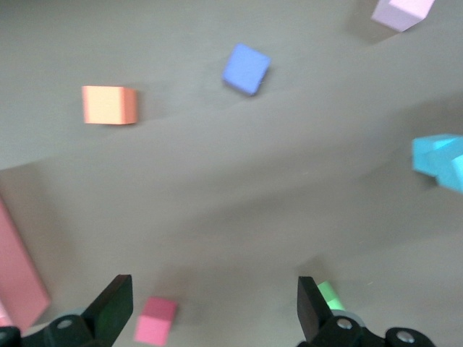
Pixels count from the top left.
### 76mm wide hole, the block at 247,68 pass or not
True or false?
true

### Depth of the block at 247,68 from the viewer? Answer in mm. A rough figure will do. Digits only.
436

